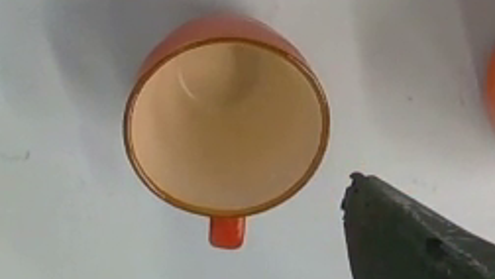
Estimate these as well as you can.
Measured across, the small orange mug @ <226, 114> comes to 66 mm.
The camera is separated from the small orange mug @ <226, 114> by 285 mm.
